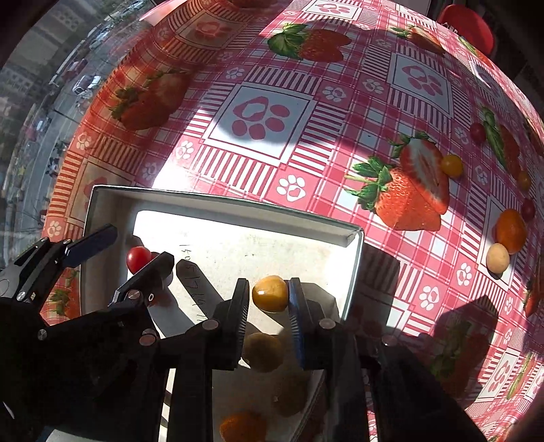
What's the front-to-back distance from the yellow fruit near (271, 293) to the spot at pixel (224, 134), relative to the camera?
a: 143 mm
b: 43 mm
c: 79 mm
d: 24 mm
b
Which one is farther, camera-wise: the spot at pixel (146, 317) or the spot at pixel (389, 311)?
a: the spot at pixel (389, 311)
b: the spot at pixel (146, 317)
a
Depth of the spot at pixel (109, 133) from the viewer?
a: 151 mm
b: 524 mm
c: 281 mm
a
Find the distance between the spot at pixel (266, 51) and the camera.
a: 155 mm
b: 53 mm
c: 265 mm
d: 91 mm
a
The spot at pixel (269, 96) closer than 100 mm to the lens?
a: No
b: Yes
a
